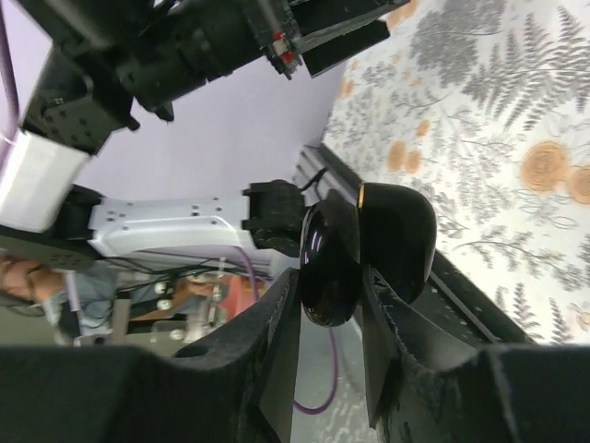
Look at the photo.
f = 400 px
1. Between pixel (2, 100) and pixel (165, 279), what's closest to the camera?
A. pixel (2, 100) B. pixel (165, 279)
A
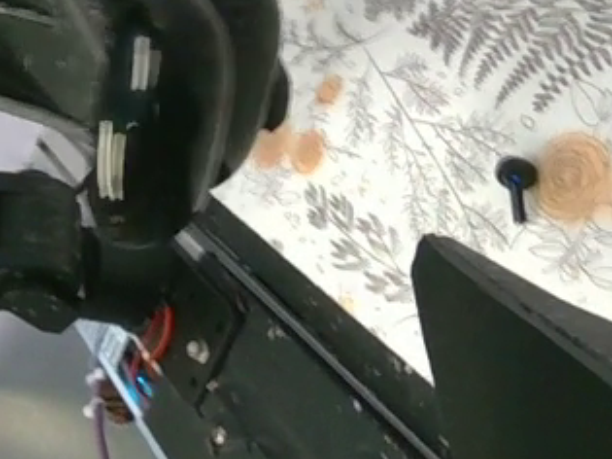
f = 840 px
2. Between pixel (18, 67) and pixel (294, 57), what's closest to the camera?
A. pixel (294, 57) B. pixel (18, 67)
B
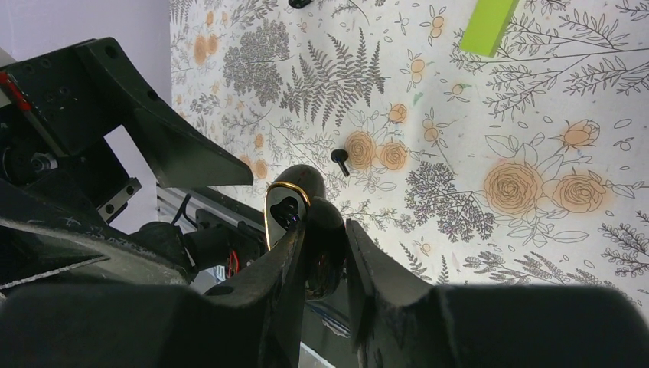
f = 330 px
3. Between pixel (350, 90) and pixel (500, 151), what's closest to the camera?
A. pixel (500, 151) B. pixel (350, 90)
A
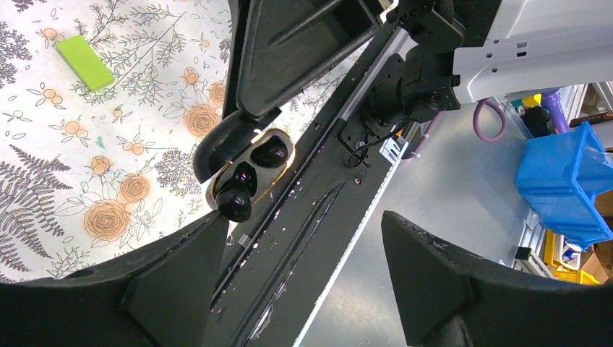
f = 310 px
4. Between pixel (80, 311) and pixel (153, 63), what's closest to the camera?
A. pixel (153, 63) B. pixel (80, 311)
B
